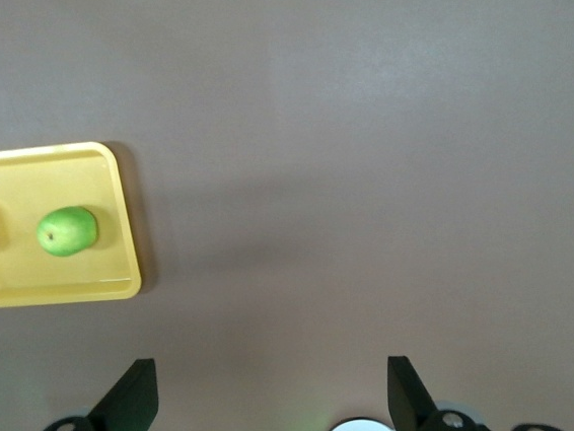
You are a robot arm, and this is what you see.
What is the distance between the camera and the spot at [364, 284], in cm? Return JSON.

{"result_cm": 65.5}

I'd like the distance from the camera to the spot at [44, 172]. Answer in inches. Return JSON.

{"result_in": 26.0}

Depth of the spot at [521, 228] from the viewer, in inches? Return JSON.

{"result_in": 23.9}

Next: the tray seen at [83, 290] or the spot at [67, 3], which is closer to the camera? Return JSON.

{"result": "spot at [67, 3]"}

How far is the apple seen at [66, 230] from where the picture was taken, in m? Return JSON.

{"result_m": 0.610}

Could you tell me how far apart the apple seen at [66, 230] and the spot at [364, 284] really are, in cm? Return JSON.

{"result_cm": 48.1}

